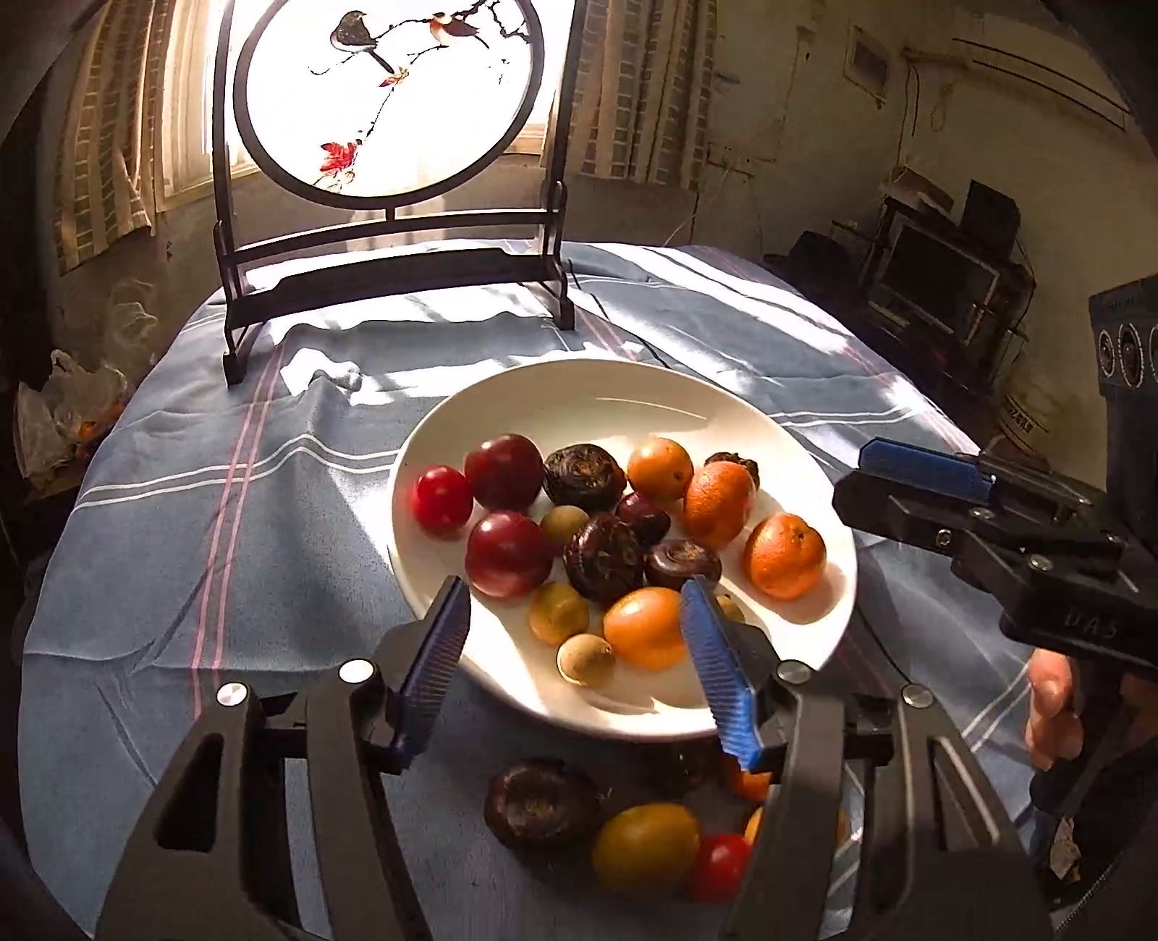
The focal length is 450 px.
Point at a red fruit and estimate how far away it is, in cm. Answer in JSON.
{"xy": [508, 550], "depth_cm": 18.5}
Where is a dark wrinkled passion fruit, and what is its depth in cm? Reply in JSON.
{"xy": [585, 478], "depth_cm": 23.5}
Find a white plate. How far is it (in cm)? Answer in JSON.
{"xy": [613, 403], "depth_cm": 31.2}
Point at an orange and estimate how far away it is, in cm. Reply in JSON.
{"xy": [786, 554], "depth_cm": 19.9}
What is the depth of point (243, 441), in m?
0.259
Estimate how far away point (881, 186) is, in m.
1.019
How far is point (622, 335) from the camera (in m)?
0.436
